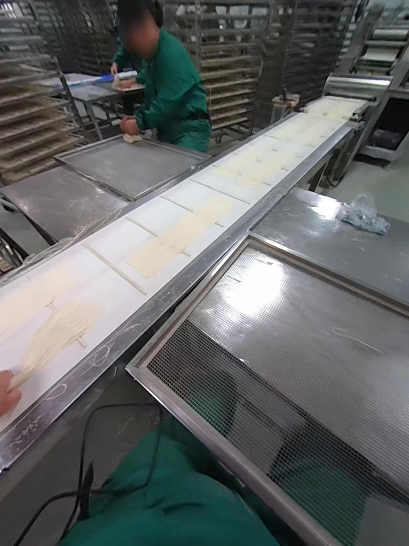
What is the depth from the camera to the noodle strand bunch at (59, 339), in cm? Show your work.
Edge pixels: (11, 383), (99, 311)
True size parallel to the image plane: about 30.8 cm
Size in pixels = sqrt((99 - 11)^2 + (383 - 311)^2) = 114 px
Focal length: about 200 px
Distance from the camera = focal length * true size / size in pixels = 200 * 30.8 / 114 = 54.0 cm
